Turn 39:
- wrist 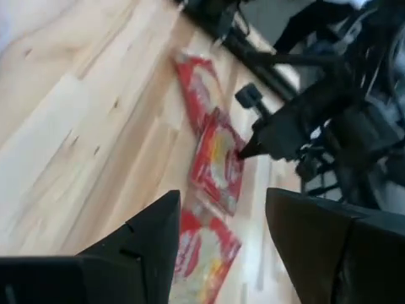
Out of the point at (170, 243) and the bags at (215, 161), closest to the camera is the point at (170, 243).
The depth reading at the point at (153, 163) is 0.408 m.
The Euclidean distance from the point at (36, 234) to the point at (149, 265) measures 0.259 m.
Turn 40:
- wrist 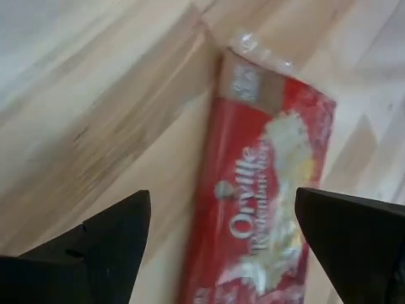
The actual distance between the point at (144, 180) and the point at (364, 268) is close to 0.097 m.
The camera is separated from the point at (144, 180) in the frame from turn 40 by 0.135 m.
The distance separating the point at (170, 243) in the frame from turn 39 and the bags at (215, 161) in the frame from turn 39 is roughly 0.381 m.
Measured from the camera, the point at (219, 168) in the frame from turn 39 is 0.469 m away.
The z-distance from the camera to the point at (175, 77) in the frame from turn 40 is 0.147 m.
